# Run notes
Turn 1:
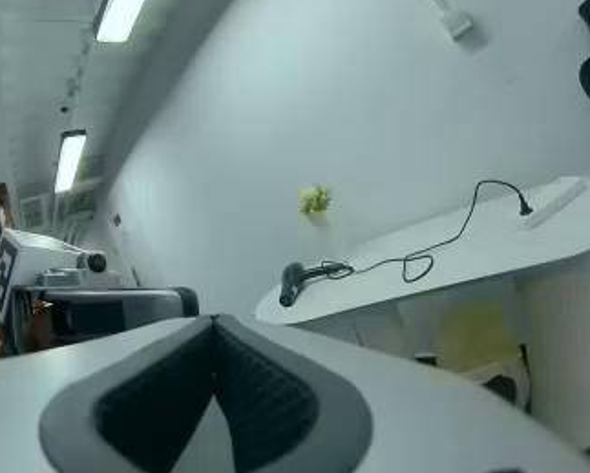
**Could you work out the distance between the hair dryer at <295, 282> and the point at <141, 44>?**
2.02 m.

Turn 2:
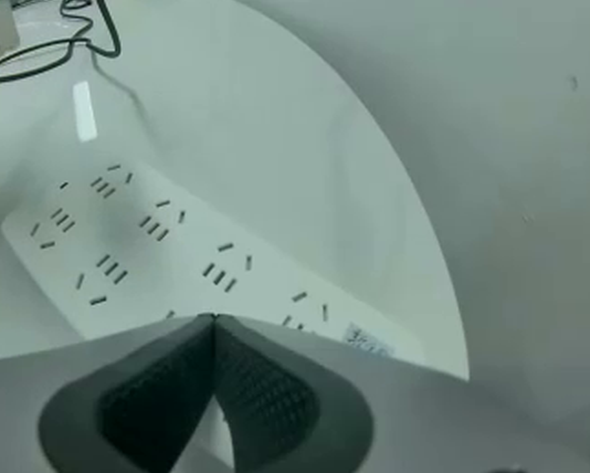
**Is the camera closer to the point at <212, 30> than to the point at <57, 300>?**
No.

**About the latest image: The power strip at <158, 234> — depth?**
0.13 m.

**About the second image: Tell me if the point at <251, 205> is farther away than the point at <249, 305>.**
Yes.

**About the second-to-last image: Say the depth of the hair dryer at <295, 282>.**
1.05 m.

